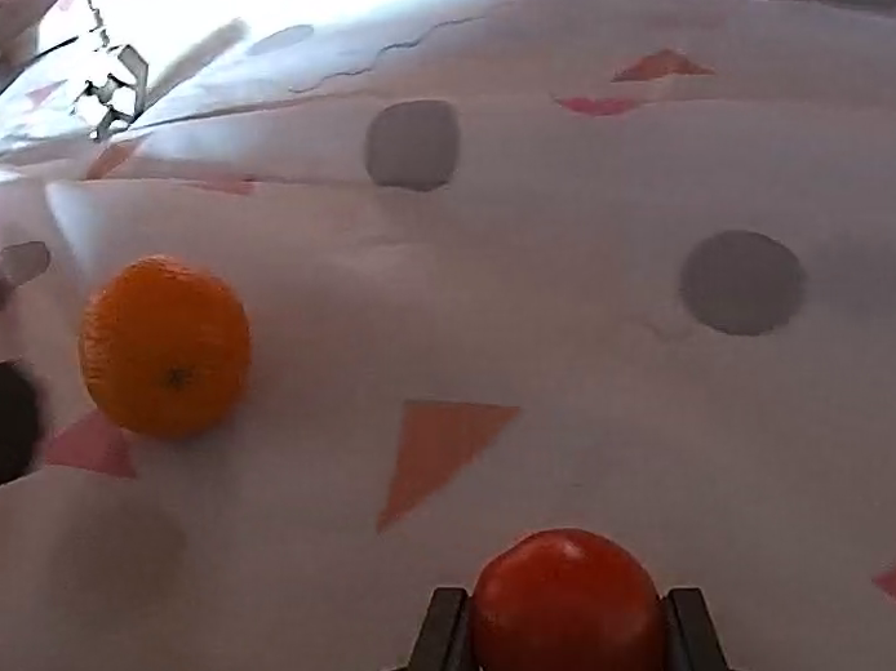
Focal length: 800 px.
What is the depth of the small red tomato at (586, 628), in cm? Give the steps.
Real size ≈ 2.8 cm
Edge pixels: (471, 628), (664, 628)
Size in the image = 664 - 471 = 193 px
Depth = focal length × real size / size in the image = 800 × 2.8 / 193 = 11.6 cm
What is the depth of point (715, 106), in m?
0.200
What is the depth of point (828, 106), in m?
0.195
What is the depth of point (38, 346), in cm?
18.6
